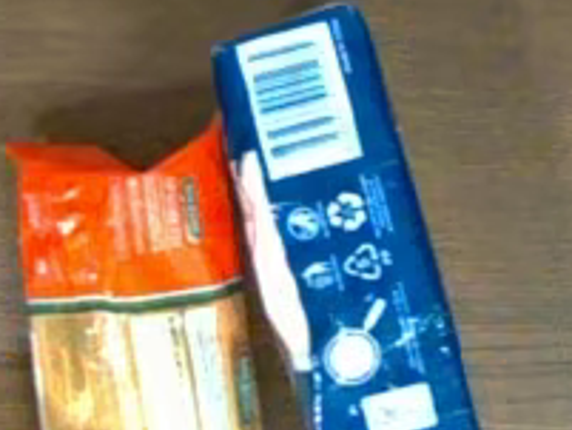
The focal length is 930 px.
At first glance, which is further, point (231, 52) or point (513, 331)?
point (513, 331)

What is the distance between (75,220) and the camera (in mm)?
345

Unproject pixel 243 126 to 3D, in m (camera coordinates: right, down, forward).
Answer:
(-0.013, -0.029, 0.303)

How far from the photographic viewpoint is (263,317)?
37.4 cm

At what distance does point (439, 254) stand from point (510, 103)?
0.068 meters

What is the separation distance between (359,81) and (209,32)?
101 millimetres

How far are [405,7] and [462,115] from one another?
5.0cm

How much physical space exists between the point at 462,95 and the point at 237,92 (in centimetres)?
11.0

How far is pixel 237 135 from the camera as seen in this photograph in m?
0.304

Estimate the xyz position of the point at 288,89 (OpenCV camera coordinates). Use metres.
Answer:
(0.002, -0.041, 0.298)

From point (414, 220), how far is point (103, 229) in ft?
0.374

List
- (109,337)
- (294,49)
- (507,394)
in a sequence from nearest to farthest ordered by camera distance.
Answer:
(294,49), (109,337), (507,394)

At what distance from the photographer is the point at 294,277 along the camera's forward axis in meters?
0.301

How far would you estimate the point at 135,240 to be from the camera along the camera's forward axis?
337 mm

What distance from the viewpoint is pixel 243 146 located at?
304 millimetres

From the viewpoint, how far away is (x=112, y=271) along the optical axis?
13.38 inches

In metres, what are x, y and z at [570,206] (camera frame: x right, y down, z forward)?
(0.116, -0.004, 0.366)

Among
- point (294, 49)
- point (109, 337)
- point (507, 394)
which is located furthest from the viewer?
point (507, 394)

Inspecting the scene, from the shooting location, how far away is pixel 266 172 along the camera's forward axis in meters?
0.300

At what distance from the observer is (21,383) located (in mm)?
387

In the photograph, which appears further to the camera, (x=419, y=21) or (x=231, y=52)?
(x=419, y=21)

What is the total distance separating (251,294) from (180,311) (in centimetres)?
3.8

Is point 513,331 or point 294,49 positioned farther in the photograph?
point 513,331
